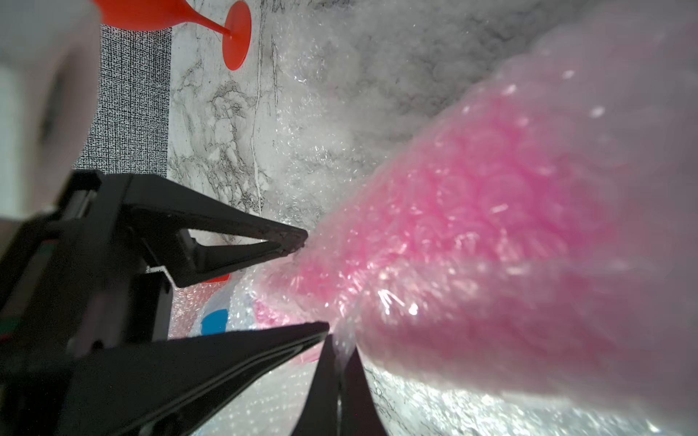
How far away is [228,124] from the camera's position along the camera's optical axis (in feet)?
1.145

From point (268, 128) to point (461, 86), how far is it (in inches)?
8.20

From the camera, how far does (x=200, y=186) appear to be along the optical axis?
0.428 m

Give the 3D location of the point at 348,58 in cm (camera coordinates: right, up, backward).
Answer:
(0.7, 12.0, -20.4)

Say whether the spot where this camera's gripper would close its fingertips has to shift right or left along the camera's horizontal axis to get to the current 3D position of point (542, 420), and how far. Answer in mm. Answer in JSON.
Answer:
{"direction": "right", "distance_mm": 107}

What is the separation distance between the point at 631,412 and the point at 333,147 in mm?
222

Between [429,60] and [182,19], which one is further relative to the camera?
[182,19]

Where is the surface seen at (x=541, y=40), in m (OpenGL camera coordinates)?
(0.103, 0.082, -0.124)

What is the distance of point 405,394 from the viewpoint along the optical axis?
18.3 centimetres

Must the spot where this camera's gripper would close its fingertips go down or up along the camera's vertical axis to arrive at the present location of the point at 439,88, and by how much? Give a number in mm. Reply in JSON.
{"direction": "up", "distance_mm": 125}

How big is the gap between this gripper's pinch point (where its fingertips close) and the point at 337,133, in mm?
168

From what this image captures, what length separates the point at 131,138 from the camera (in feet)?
1.772

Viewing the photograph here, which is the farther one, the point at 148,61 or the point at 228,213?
the point at 148,61

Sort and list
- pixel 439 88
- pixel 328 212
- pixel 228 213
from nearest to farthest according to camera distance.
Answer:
pixel 228 213, pixel 439 88, pixel 328 212

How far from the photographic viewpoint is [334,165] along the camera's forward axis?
0.724 feet

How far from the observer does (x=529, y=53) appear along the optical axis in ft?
0.417

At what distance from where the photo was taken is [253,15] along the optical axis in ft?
0.968

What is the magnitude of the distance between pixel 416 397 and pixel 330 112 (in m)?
0.225

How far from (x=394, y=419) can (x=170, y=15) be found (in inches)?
16.14

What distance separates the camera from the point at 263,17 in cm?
28.1

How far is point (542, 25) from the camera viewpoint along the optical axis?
124 millimetres

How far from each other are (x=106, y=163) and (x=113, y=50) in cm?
21.3

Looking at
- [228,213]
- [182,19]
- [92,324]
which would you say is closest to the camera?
[92,324]

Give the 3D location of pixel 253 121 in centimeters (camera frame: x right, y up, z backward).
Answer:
(-10.8, 10.6, -30.6)

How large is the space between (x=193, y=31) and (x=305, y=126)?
0.348m

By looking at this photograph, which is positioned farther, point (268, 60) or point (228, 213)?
point (268, 60)

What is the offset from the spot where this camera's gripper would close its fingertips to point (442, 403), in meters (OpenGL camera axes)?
(0.069, -0.070, -0.070)
